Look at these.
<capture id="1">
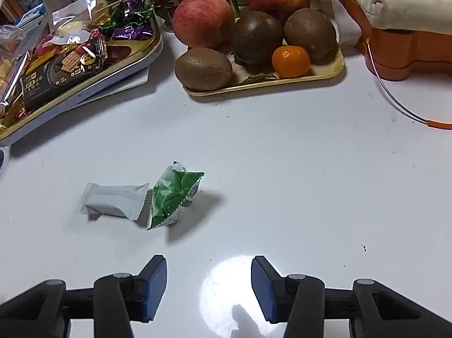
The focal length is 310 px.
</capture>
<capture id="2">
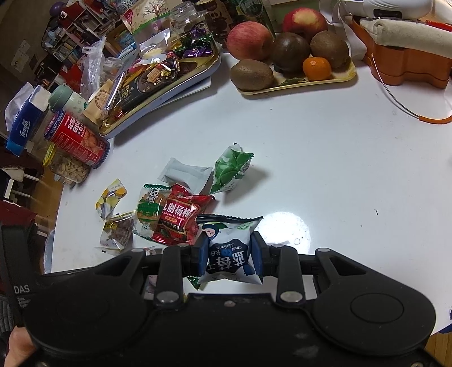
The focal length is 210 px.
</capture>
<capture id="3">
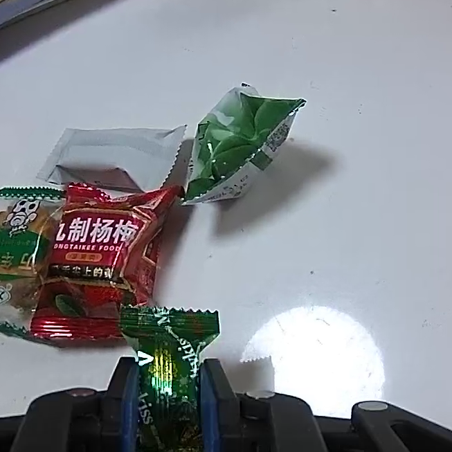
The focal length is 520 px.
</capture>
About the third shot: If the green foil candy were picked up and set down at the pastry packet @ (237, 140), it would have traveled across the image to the right.
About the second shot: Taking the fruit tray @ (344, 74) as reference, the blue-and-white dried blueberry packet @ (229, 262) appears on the left side in the photo.
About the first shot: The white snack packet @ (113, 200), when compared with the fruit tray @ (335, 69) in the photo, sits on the left.
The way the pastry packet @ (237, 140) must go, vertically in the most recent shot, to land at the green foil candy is down.
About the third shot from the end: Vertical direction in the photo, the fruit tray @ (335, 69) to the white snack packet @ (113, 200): down.
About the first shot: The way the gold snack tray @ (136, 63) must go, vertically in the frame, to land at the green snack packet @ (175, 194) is down.
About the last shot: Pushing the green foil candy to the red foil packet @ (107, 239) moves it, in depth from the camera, farther
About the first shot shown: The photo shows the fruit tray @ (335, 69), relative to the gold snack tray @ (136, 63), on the right.
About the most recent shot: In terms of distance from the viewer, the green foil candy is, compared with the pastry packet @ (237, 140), closer.
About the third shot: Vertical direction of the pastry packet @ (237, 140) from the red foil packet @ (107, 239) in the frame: up
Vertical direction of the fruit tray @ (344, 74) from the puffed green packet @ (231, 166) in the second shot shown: up
